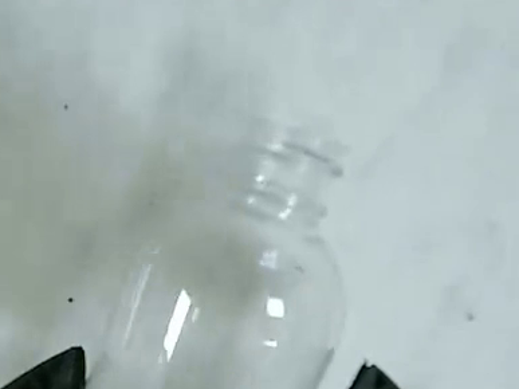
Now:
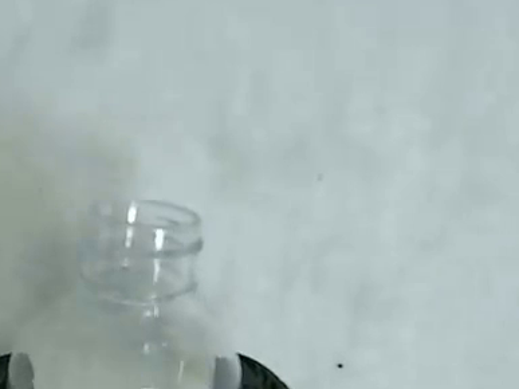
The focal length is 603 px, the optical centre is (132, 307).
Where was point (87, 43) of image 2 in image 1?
out of view
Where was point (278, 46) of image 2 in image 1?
out of view
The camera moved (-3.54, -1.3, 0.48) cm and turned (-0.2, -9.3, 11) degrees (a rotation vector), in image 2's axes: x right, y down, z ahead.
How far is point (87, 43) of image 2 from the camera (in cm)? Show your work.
Match in image 1: out of view, so can't triangulate
Depth ≈ 11.3 cm
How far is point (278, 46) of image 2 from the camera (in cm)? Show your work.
Match in image 1: out of view, so can't triangulate
Depth ≈ 11.3 cm
